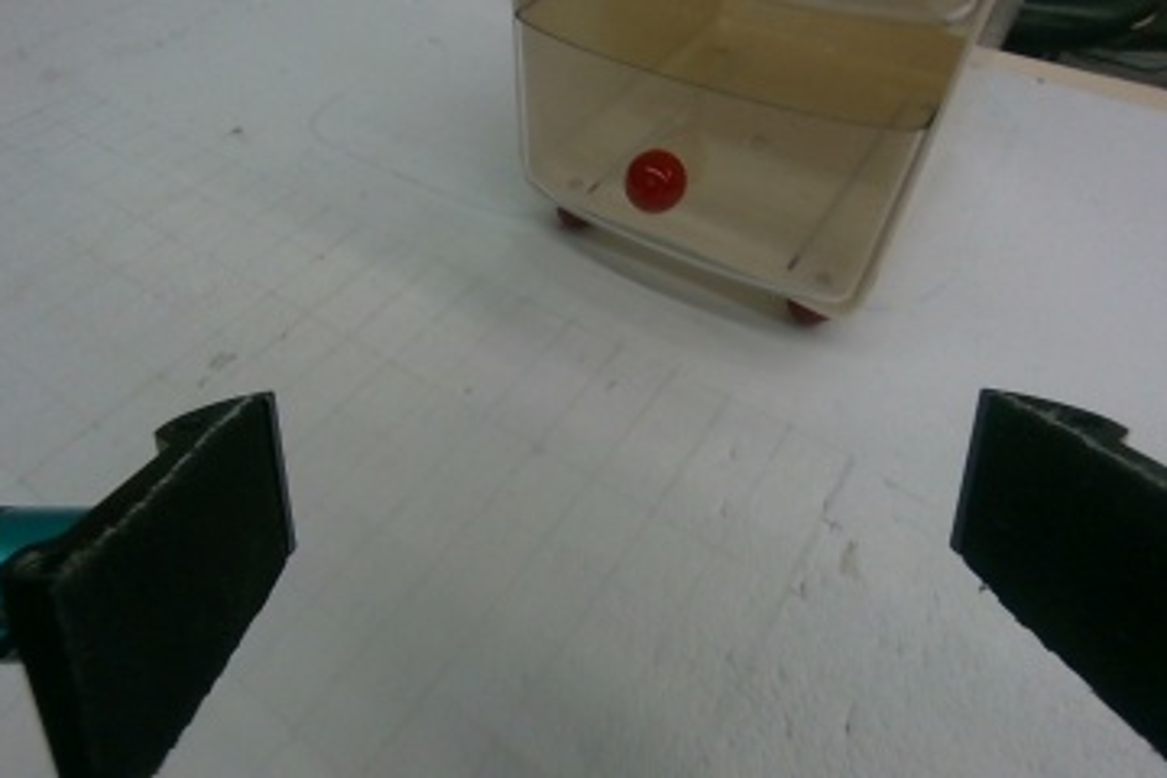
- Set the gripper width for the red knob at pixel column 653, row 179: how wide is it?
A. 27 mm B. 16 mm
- B
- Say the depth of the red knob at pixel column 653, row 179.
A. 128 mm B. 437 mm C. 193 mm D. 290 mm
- C
